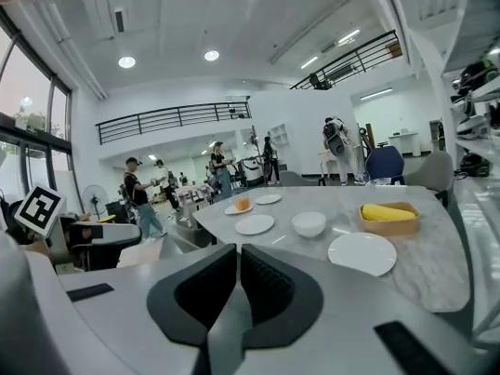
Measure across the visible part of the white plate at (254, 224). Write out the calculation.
Physical span ≈ 15.4 cm
Opposite edges: (235, 228), (274, 220)
Span in the image = √((274 − 235)² + (228 − 220)²) = 40 px
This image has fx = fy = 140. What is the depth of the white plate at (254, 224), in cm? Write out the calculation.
Distance from the camera = focal length × physical span / span in the image = 140 × 15.4 / 40 = 53.9 cm
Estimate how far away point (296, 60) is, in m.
5.746
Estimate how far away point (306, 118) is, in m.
3.611
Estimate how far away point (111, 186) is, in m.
3.852
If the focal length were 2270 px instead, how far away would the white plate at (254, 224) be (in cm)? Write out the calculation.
Distance from the camera = focal length × physical span / span in the image = 2270 × 15.4 / 40 = 874.0 cm
